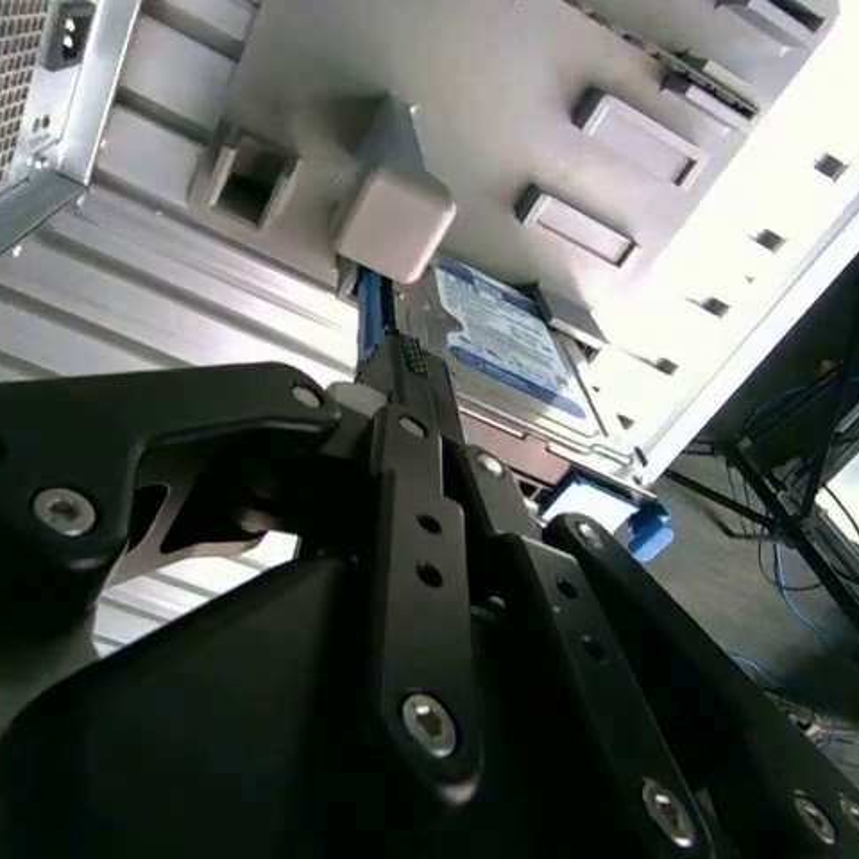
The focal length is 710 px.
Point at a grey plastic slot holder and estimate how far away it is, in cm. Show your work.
Position in the image: (609, 120)
Endpoints: (581, 104), (698, 174)
Apparent span = sqrt((698 - 581)**2 + (174 - 104)**2) = 136 px
Real span ~ 6.2 cm
Depth = focal length * real span / apparent span = 710 * 6.2 / 136 = 32.4 cm
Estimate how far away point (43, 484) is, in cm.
7.4
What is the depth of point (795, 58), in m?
0.30
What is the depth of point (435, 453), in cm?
11.4
